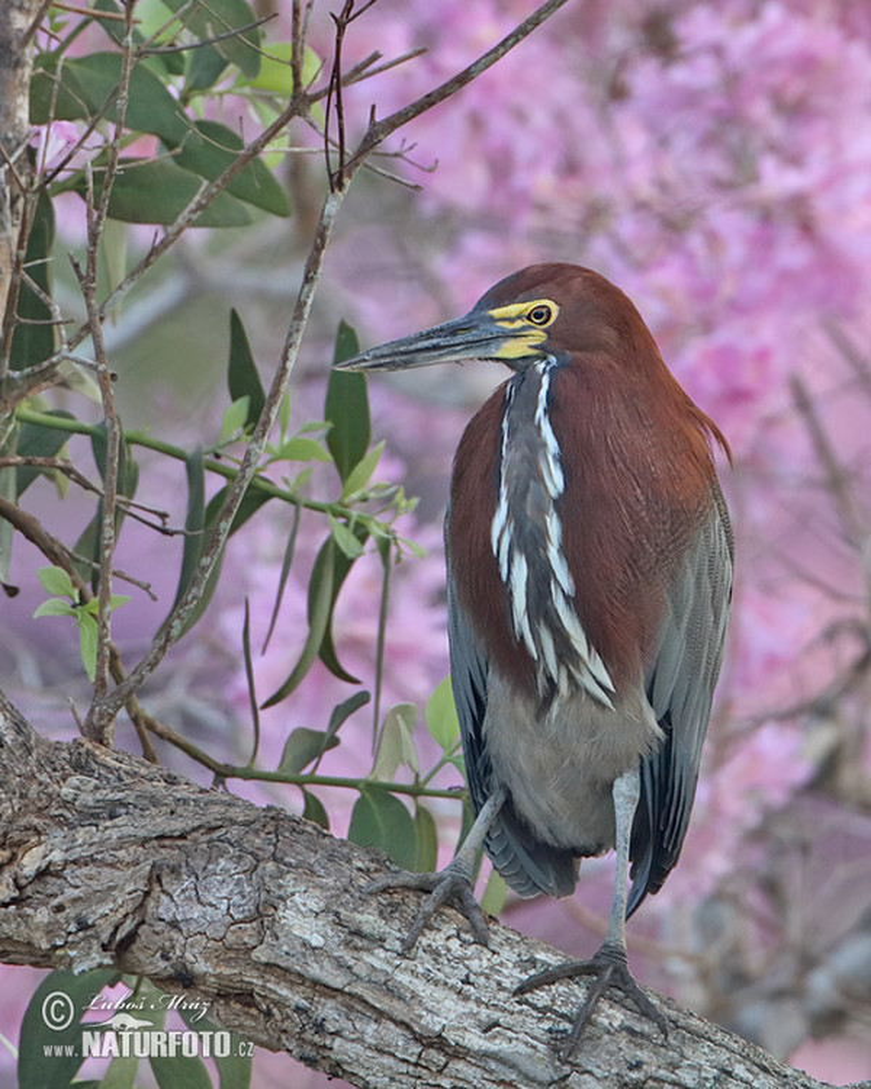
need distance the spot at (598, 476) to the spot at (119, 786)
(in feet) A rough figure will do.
~1 ft
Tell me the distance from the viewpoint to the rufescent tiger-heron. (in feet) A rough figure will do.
It's roughly 4 ft from the lens.
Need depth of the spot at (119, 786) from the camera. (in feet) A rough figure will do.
Depth: 4 ft.
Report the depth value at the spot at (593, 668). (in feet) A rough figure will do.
4 ft.
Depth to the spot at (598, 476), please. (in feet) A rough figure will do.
Estimated at 4 ft.
